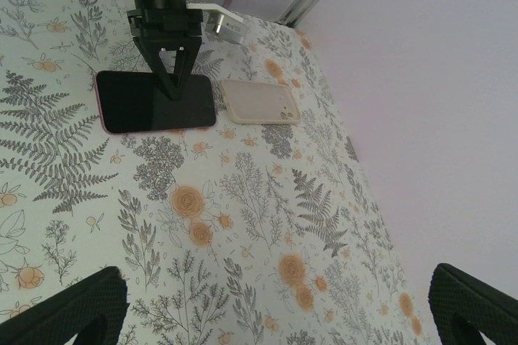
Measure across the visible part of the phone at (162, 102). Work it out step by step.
True size ≈ 14.5 cm
Edges: (98, 102), (214, 102)
Size in the image = 214 − 98 = 116 px
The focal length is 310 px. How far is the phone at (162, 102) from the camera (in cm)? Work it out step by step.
Distance = focal length × true size ÷ size in the image = 310 × 14.5 ÷ 116 = 38.8 cm
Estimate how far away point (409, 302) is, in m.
0.56
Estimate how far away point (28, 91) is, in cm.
31.4
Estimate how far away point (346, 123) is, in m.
0.65
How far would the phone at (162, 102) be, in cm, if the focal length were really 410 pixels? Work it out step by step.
Distance = focal length × true size ÷ size in the image = 410 × 14.5 ÷ 116 = 51.2 cm
